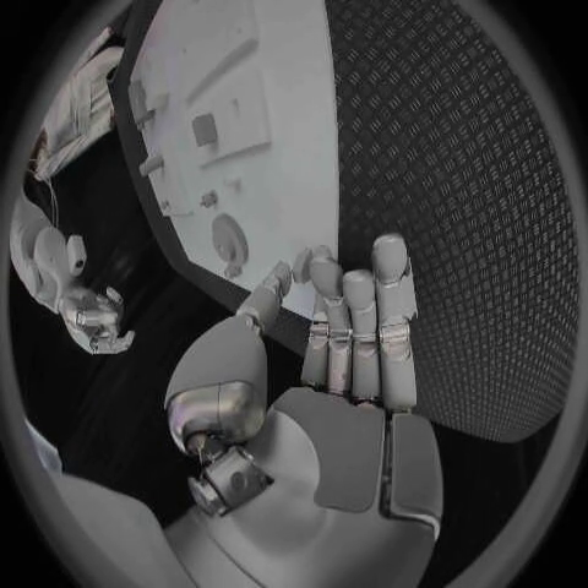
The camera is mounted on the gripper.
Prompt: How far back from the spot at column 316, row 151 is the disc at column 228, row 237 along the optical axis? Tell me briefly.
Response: Looks like 9.1 centimetres.

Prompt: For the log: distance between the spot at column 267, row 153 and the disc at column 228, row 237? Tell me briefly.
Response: Around 10.2 centimetres.

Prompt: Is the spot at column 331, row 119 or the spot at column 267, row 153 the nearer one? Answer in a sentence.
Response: The spot at column 331, row 119 is closest.

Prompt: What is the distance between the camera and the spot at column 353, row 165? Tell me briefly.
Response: Roughly 9.3 centimetres.

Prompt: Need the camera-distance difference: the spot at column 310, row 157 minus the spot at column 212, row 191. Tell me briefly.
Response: Close to -7.2 centimetres.

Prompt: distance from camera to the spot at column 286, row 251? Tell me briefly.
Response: Looks like 17.5 centimetres.

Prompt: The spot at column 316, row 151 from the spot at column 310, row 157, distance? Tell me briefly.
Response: Roughly 0.6 centimetres in a straight line.

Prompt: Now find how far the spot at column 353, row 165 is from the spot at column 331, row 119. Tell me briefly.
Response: Around 2.9 centimetres, point to point.

